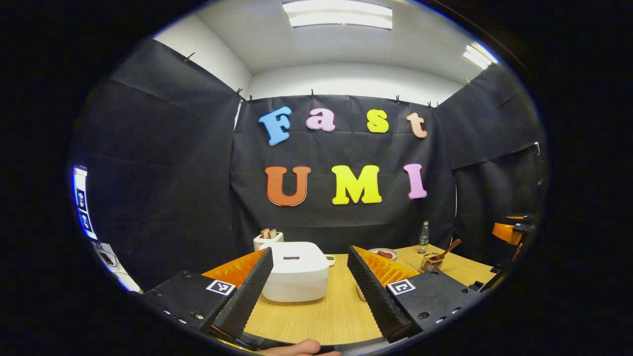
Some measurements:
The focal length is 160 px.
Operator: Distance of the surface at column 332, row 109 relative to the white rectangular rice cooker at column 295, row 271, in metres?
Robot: That's roughly 1.248 metres.
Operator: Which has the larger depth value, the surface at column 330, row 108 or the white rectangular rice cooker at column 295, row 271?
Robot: The surface at column 330, row 108 is more distant.
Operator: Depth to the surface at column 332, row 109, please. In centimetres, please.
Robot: It's roughly 115.9 centimetres from the lens.
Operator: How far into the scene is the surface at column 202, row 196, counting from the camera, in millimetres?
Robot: Its depth is about 764 millimetres.
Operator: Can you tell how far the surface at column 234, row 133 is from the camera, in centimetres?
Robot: I'd say 107.0 centimetres.
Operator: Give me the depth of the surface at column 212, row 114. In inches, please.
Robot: 32.2 inches from the camera.
